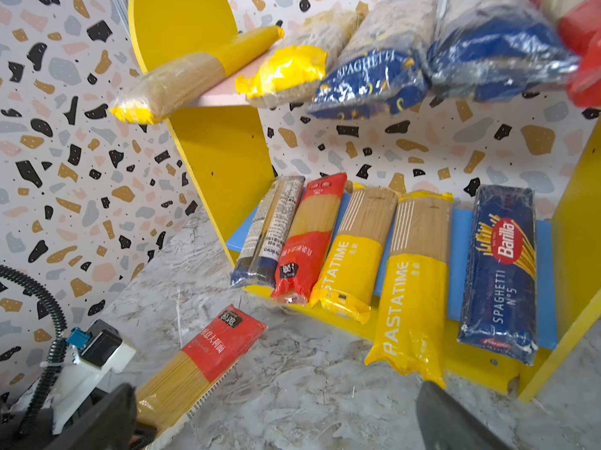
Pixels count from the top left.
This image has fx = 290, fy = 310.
To retreat from the blue board near 463,216, should a gripper at the image's centre head right or left in the picture?
Answer:
left
Seen through the front of a slide of this image, which side holds the yellow PASTATIME bag near 412,315, left or right?
Answer:
right
A pointer held at the dark blue Barilla pack near 497,325 should indicate the red pack near 304,249. Which way in the image does it aim horizontally, right or left?
Answer:
left
Would a gripper starting at the left edge of the image have more or less risk of hitting the blue board near 463,216 than one at the right edge?
Answer:
less
If the photo were mistakenly rotated 180 degrees and then flipped top-to-bottom, which side of centre would the dark blue Barilla pack near 497,325 be on, right or left?
Answer:
left
